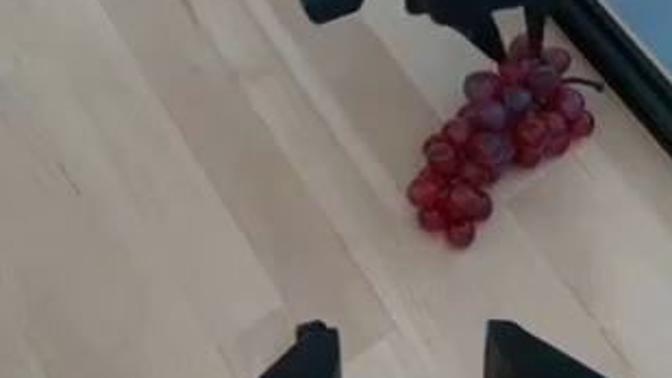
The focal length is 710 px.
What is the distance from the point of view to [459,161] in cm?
40.5

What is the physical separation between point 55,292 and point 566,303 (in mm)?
302

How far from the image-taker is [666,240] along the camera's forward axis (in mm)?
407

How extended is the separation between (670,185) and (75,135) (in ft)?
1.22

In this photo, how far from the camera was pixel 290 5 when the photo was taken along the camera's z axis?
480mm

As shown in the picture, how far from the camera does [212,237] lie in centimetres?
42.6

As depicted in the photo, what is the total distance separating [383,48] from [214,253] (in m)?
0.17

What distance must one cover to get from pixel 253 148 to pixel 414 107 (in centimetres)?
10.4

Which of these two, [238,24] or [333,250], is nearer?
[333,250]

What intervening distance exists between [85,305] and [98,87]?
5.71 inches

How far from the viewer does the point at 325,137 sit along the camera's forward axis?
44.4 centimetres

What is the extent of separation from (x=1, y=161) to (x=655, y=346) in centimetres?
41.3

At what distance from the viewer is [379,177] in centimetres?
43.3

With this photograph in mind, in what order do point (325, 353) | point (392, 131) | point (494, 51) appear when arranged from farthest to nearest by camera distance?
point (392, 131)
point (494, 51)
point (325, 353)

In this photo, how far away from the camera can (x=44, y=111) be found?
18.21 inches

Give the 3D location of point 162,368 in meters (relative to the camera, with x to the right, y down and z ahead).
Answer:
(-0.101, 0.104, 0.400)

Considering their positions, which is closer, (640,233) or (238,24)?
(640,233)

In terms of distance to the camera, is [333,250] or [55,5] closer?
[333,250]

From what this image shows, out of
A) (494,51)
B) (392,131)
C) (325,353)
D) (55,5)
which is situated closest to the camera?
(325,353)

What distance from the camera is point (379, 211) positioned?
0.42m

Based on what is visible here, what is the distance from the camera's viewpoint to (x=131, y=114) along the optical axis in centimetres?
45.8

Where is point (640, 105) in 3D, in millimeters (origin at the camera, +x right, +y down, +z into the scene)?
(186, -51, 431)

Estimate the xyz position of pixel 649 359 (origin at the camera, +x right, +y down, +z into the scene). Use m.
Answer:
(0.175, 0.095, 0.384)
